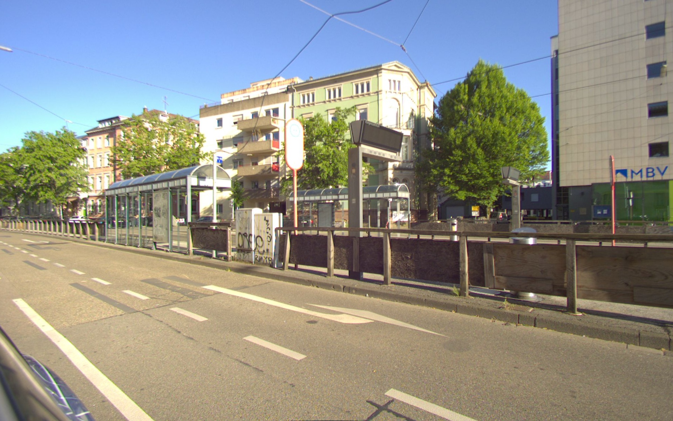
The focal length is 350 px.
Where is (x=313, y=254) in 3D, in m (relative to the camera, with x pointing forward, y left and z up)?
(7.81, 0.39, -0.99)

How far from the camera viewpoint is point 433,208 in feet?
133

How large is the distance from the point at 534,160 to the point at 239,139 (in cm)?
3309

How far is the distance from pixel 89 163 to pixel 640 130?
74929 millimetres

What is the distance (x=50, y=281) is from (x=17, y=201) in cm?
7466

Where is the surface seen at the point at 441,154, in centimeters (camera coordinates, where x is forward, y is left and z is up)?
(3270, -1027, 493)

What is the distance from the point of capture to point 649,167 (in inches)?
1165

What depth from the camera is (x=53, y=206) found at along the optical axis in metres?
56.3

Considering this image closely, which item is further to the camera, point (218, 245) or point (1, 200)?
point (1, 200)

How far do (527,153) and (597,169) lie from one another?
921 centimetres

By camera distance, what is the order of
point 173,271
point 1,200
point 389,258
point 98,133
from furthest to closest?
point 1,200, point 98,133, point 173,271, point 389,258

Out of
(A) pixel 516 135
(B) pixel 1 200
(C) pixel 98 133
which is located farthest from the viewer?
(B) pixel 1 200

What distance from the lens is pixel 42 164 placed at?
52.1m

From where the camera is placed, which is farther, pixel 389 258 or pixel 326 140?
pixel 326 140

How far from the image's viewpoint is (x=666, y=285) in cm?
402

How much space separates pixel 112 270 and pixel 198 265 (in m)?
2.19

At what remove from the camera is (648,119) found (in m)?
29.6

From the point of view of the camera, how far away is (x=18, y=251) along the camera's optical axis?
14.9 m

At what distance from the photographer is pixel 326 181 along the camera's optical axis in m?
32.9

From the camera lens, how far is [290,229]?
828cm

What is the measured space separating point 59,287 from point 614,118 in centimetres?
4009

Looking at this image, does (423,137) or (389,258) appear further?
(423,137)

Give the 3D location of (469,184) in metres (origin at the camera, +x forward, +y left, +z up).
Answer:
(29.47, -11.62, 2.08)
